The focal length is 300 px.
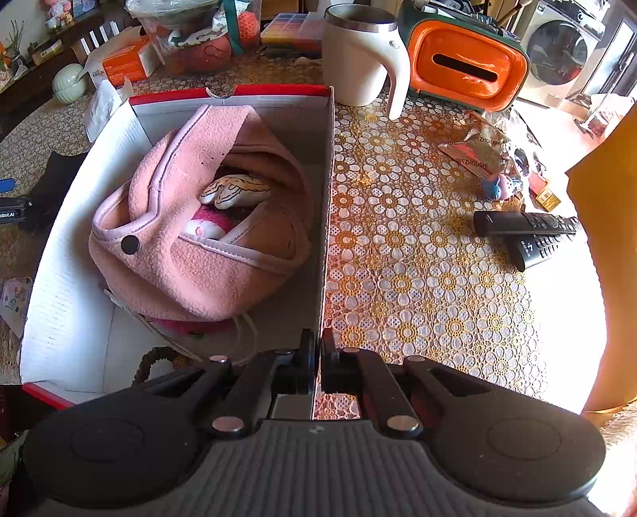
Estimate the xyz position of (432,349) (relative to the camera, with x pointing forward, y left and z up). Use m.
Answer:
(0.228, -0.087, -0.063)

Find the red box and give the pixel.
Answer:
(327, 198)

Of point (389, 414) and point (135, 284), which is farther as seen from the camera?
point (135, 284)

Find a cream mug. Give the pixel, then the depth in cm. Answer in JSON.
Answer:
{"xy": [362, 55], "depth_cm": 25.0}

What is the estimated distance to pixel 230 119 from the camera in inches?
7.83

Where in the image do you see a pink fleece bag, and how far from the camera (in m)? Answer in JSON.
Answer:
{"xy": [198, 247], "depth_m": 0.164}

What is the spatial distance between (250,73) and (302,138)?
0.735 feet

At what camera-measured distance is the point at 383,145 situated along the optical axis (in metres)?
0.304

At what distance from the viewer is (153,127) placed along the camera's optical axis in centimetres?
22.3

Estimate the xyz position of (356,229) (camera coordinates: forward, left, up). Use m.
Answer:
(0.267, -0.025, 0.040)

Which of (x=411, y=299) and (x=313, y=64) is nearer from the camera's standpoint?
(x=411, y=299)

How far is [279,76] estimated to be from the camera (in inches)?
13.56

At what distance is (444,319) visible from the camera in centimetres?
23.6

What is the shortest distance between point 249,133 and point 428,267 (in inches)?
7.58

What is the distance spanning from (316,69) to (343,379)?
0.419 m

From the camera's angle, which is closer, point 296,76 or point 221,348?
point 221,348

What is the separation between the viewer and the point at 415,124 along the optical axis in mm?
319

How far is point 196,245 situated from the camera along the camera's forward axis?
0.535 feet

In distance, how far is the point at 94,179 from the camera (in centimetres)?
16.5

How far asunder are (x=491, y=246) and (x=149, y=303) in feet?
0.985
